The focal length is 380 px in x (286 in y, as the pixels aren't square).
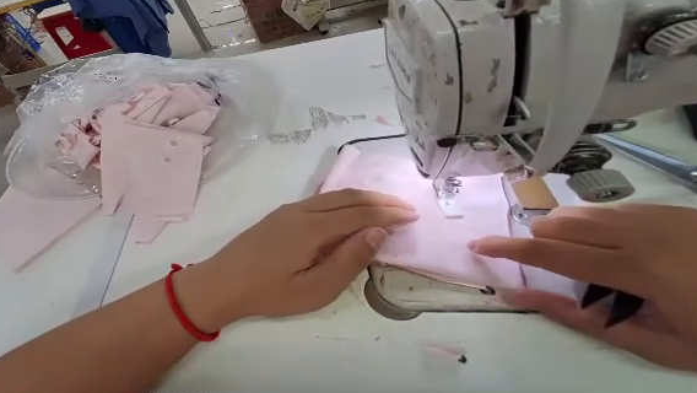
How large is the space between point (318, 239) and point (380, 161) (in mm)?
137

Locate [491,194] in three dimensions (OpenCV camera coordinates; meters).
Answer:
(0.098, -0.008, 0.335)

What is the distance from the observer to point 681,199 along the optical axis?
320 millimetres

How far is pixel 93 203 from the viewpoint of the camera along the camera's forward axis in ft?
1.128

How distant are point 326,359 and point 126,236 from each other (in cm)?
19.7

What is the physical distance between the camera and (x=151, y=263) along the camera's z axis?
1.025 ft

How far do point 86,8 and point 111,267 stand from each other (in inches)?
63.41

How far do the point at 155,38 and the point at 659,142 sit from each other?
5.705 feet

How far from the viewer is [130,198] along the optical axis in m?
0.351

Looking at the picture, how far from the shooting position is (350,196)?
0.925 ft

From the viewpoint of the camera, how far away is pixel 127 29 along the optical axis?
4.432 ft

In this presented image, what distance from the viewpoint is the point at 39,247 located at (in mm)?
326

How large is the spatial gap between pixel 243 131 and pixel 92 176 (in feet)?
0.567

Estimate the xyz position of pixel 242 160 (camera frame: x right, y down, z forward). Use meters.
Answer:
(-0.099, -0.042, 0.373)

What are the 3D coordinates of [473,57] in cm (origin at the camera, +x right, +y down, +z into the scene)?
(4.5, -6.6, 14.5)

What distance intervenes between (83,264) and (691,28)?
401mm

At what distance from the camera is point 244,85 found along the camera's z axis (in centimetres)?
41.3

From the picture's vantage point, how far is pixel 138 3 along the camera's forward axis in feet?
4.074
